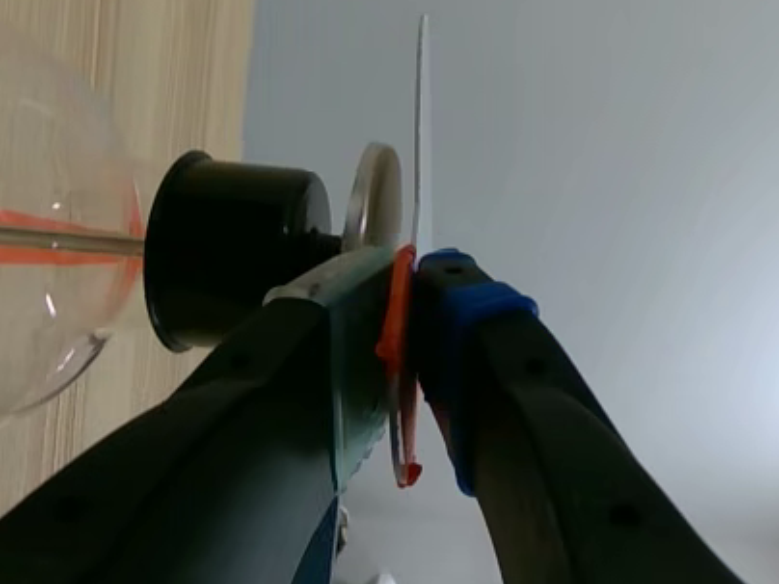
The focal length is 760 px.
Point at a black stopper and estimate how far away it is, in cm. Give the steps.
Pixel: (236, 230)
Endpoints: (145, 290), (304, 171)
Apparent size = sqrt((304 - 145)**2 + (290 - 171)**2) = 199 px
True size ~ 3.6 cm
Depth = focal length * true size / apparent size = 760 * 3.6 / 199 = 13.7 cm
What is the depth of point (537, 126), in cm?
119.8
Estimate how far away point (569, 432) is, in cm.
7.7
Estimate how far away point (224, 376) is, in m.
0.09
